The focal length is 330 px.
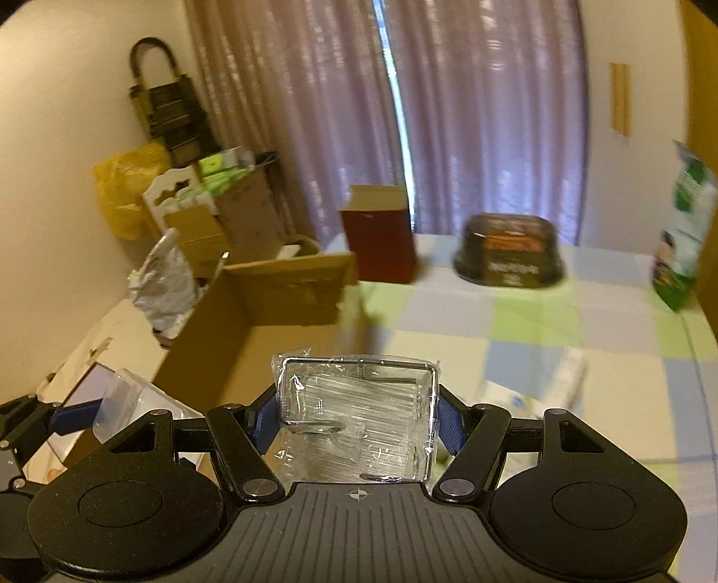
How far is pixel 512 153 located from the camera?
4.026 feet

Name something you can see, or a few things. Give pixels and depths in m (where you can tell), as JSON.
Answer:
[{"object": "checked worktop", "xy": [516, 314], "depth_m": 0.484}, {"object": "clear-wrapped wire rack", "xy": [359, 403]}, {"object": "green pouch", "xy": [684, 232]}, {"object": "red carton", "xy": [378, 247], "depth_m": 0.554}, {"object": "dark bowl-shaped tub", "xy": [510, 255], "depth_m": 0.505}]

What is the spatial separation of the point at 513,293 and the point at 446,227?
1.163m

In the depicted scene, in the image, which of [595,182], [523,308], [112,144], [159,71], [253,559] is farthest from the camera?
[159,71]

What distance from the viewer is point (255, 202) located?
126.8 cm

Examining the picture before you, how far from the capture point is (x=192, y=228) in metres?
1.083

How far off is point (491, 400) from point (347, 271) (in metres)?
0.236

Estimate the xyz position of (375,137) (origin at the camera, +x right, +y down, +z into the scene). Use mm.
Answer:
(82, -804, 1413)

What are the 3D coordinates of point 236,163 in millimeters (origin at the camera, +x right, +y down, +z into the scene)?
(-522, -632, 1283)

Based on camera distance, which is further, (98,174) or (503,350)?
(98,174)

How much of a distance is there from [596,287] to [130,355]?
1406 mm

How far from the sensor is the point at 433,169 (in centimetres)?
143.0

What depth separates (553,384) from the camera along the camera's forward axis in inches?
13.17

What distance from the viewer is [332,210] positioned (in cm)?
173.1

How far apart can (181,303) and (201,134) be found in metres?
1.193

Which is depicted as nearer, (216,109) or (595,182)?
(595,182)

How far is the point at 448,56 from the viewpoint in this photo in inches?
40.97

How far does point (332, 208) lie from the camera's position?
1725 millimetres
